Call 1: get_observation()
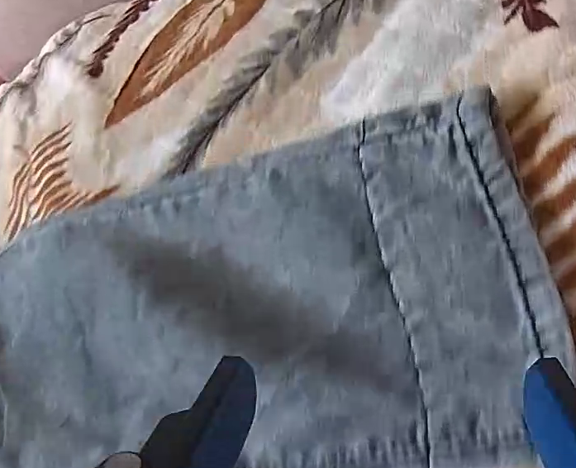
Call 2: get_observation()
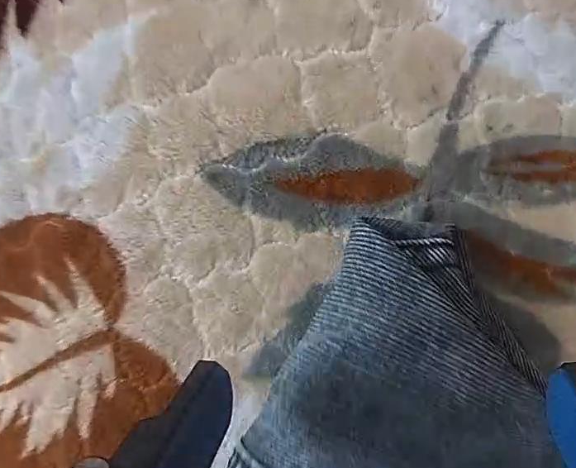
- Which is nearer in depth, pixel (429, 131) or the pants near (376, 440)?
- the pants near (376, 440)
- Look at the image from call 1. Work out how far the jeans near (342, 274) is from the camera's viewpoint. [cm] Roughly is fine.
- 22 cm
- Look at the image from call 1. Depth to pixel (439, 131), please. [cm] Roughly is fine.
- 22 cm
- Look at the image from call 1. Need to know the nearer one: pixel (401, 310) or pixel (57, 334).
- pixel (401, 310)
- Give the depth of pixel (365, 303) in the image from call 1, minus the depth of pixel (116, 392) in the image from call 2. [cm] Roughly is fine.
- 4 cm
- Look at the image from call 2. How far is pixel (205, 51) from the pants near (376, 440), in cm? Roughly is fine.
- 13 cm
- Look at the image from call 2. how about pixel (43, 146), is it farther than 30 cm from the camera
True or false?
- false
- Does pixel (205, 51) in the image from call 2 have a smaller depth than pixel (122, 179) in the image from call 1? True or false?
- true
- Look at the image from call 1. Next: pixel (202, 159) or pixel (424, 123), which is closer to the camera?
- pixel (424, 123)
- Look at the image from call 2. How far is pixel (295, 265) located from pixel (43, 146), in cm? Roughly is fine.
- 10 cm
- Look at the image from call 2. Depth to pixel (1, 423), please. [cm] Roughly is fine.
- 17 cm
